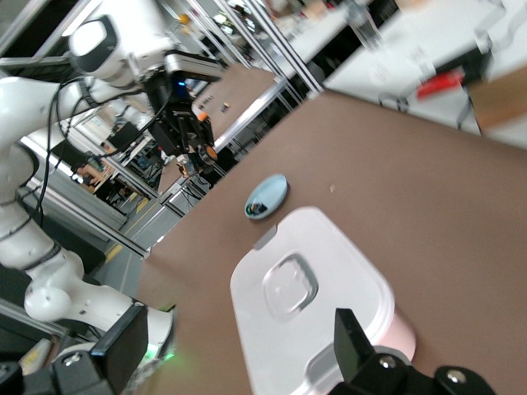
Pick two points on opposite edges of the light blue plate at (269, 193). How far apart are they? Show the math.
Actual size ≈ 18.3 cm
Opposite edges: (249, 217), (284, 177)
Size in the image = √((284 − 249)² + (217 − 177)²) = 53 px
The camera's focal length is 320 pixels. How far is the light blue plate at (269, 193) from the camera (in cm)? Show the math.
Depth = focal length × actual size / size in the image = 320 × 18.3 / 53 = 110.5 cm
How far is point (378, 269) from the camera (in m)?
0.62
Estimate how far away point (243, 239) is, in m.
1.06
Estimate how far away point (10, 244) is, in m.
0.68
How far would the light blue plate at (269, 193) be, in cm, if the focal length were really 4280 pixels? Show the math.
Depth = focal length × actual size / size in the image = 4280 × 18.3 / 53 = 1477.8 cm
